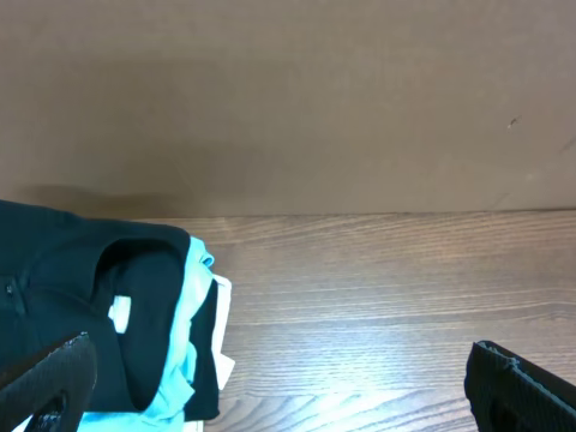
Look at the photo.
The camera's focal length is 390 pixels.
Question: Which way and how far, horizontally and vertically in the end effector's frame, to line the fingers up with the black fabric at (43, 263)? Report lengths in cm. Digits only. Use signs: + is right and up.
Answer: [-20.5, -10.9]

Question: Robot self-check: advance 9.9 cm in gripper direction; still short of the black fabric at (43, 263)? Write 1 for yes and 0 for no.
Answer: 1

